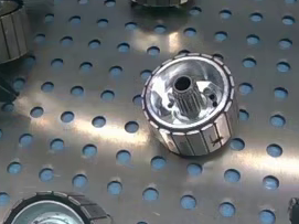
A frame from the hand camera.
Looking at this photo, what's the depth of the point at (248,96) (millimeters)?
Roughly 217 mm
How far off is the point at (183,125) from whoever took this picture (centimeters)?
Roughly 17.9 cm
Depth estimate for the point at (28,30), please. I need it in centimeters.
Roughly 22.5 cm
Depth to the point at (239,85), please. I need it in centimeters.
Roughly 22.2 cm
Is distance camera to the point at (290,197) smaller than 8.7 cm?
No
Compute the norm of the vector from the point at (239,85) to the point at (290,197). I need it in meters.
Roughly 0.062 m
